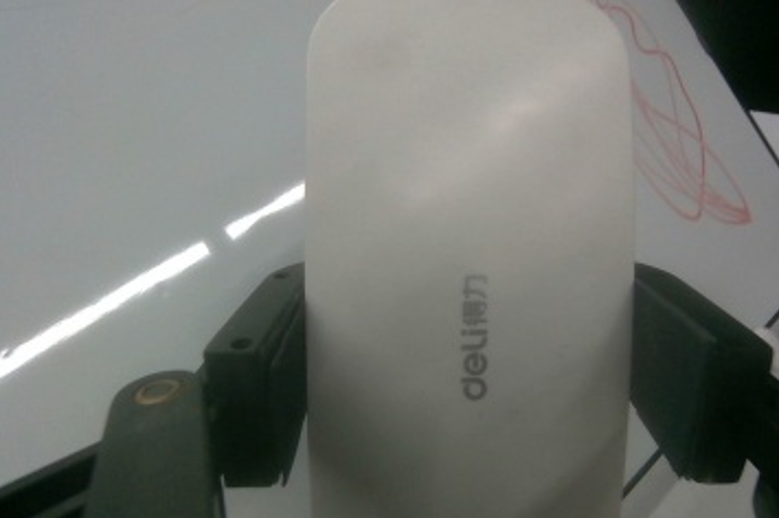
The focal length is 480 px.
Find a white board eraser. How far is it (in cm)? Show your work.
Pixel: (468, 181)
Edges: (306, 263), (633, 263)
Apparent size = 633 - 306 = 327 px
True size: about 6.0 cm
Distance = focal length * true size / apparent size = 480 * 6.0 / 327 = 8.8 cm
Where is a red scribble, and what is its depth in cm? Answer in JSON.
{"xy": [679, 163], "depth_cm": 24.5}
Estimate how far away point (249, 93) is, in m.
0.179
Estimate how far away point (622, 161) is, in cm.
8.8
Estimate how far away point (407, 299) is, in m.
0.084
